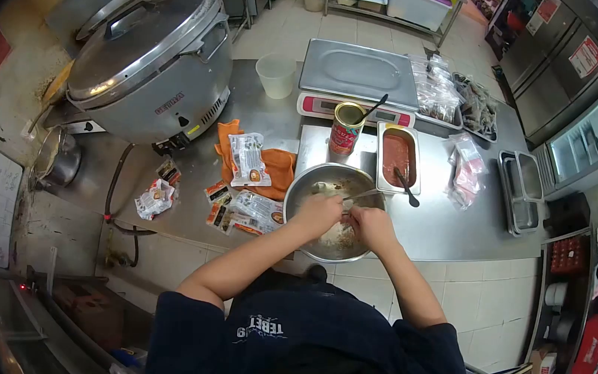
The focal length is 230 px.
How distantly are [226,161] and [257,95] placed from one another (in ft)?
0.907

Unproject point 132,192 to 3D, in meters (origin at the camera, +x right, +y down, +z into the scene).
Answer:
(-0.565, 0.018, 0.630)

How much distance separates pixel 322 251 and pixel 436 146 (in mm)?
482

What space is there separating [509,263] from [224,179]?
204.0 centimetres

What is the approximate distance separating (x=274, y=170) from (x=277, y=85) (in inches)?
11.24

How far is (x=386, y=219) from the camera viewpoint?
0.409 meters

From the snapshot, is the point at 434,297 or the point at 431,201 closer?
the point at 434,297

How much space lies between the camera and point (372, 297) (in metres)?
0.995

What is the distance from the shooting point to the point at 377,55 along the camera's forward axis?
586 mm

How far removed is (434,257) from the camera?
0.533m

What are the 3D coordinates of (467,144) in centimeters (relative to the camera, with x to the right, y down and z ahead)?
(52.4, -13.6, 57.1)

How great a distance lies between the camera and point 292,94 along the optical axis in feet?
2.414

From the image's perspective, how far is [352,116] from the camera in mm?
484

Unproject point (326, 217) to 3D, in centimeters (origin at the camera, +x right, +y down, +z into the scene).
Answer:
(4.9, 5.5, 40.4)

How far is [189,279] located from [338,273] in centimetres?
108.2

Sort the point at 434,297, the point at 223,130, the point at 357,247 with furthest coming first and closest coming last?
the point at 223,130 → the point at 357,247 → the point at 434,297

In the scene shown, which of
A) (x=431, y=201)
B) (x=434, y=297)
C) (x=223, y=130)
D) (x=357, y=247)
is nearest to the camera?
(x=434, y=297)

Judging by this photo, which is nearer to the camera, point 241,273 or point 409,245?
point 241,273

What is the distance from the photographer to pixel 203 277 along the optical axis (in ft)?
1.082

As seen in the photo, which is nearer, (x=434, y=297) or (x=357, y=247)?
(x=434, y=297)

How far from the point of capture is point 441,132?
623 mm

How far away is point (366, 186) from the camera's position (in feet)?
1.694

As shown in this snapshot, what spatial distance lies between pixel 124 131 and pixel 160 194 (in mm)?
213
